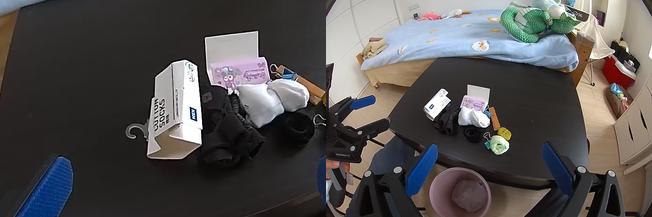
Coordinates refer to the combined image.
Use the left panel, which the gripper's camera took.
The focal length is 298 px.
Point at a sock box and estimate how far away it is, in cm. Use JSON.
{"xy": [177, 108], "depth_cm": 23.1}
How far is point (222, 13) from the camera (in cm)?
41.4
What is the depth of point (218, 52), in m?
0.329
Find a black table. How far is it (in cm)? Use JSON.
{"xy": [95, 38], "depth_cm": 37.4}
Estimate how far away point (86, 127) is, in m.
0.282
